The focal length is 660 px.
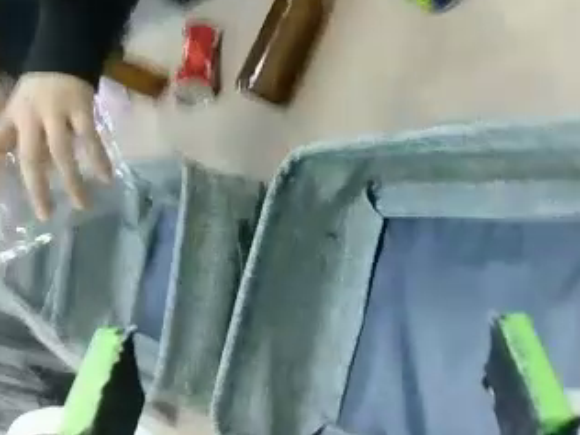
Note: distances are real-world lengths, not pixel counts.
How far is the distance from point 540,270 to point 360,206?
0.168 metres

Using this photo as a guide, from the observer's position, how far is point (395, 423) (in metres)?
0.434

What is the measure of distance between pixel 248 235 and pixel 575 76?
0.316 metres

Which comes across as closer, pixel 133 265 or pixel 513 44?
pixel 513 44

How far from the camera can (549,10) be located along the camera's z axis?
428 millimetres

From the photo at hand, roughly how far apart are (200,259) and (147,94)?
1.599 ft

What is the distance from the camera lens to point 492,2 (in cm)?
47.4

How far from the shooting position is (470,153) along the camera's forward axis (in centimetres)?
37.1

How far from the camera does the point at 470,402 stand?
0.390m

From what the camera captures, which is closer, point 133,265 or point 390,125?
point 390,125

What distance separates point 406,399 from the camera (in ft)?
1.422

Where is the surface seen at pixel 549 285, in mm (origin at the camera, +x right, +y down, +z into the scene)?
(151, 42, 366)

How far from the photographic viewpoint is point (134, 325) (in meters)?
0.789

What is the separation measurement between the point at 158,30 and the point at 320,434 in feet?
2.671

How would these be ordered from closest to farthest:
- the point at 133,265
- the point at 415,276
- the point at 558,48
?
the point at 558,48 < the point at 415,276 < the point at 133,265

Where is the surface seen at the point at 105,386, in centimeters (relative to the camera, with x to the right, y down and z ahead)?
(-3.5, 3.3, 12.0)

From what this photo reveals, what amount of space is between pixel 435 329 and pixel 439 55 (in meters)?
0.219

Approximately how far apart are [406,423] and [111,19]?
0.386m

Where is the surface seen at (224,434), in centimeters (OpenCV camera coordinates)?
(-4.6, 15.5, 45.4)

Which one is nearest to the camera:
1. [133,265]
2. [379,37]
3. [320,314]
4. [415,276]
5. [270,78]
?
[415,276]

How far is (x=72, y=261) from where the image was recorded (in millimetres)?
780

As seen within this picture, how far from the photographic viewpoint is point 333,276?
51.2cm

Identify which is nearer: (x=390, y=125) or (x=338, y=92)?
(x=390, y=125)
